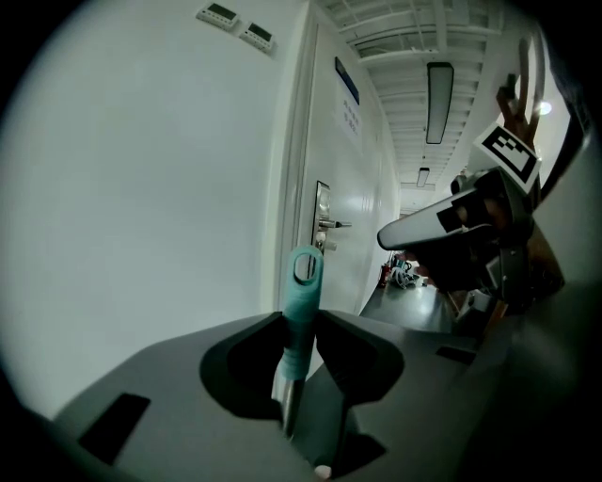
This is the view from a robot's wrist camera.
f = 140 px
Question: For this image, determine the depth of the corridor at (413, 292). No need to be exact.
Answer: 213 centimetres.

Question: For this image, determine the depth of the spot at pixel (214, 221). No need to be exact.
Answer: 21 centimetres.

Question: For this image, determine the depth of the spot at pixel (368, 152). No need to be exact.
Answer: 76 centimetres.

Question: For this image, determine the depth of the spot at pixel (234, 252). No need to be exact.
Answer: 25 centimetres.

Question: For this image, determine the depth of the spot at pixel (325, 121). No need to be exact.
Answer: 39 centimetres.

